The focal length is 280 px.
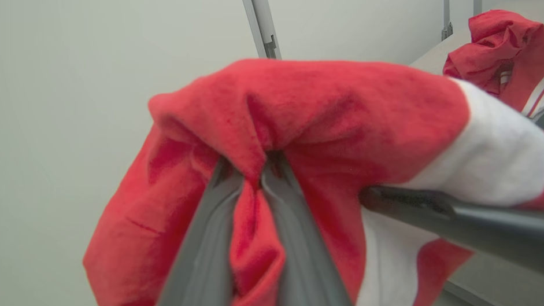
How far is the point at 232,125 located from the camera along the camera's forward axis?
0.264ft

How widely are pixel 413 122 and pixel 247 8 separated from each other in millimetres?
650

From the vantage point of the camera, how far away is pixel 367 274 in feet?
0.350

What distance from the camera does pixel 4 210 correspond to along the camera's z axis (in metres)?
0.429

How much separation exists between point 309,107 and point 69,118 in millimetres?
518

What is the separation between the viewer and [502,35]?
361 mm

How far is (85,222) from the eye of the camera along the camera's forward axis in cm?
51.9

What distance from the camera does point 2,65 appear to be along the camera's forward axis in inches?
14.92

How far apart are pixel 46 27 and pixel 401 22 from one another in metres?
1.175

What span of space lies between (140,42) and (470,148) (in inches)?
21.77

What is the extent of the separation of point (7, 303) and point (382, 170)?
0.658 meters

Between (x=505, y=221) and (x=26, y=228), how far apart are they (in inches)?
24.16

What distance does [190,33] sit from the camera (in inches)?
22.02

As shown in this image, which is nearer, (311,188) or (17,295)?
(311,188)

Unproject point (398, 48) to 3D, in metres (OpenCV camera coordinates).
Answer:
(0.521, -0.428, 1.141)

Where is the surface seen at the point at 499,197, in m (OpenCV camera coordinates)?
(0.072, 0.014, 0.093)

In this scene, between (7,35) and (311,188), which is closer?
(311,188)

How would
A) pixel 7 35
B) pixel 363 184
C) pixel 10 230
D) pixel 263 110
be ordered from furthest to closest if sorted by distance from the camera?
pixel 10 230 > pixel 7 35 > pixel 363 184 > pixel 263 110

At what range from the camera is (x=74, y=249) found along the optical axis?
516 millimetres

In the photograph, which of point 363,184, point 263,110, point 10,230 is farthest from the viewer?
point 10,230

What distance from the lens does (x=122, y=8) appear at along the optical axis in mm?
464

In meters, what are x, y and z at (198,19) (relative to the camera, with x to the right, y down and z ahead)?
(-0.154, -0.281, 0.564)

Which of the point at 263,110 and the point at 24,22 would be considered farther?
the point at 24,22
